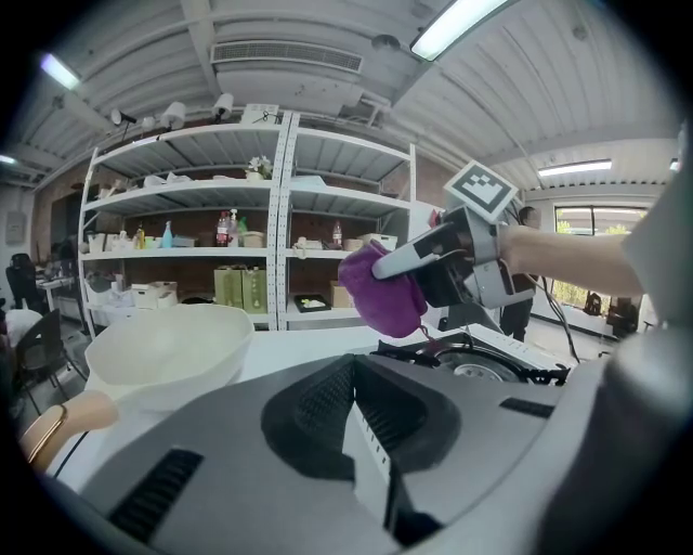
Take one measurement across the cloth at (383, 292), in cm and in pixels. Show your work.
Physical size ≈ 12.9 cm
Endpoints: (355, 253), (411, 332)
Apparent size = √((411 - 355)² + (332 - 253)²) = 97 px
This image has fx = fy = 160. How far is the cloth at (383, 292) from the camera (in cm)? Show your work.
Distance = focal length · physical size / apparent size = 160 · 12.9 / 97 = 21.3 cm
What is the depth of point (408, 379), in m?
0.072
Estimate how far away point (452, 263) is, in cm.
18.2
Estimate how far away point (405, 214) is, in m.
1.290
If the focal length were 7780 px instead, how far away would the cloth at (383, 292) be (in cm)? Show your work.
Distance = focal length · physical size / apparent size = 7780 · 12.9 / 97 = 1034.7 cm
